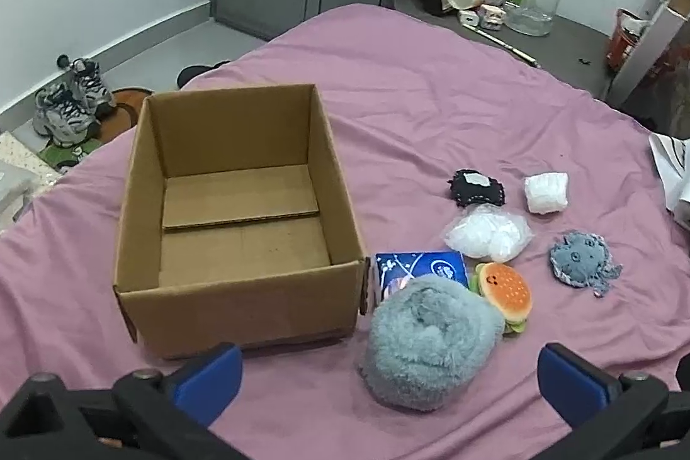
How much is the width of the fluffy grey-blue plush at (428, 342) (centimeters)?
7.5cm
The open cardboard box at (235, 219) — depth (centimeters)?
37.8cm
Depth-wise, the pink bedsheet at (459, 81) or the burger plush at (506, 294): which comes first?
the burger plush
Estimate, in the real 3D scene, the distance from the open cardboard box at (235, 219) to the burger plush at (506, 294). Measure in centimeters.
22.7cm
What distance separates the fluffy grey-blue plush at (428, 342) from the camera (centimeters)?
27.5cm
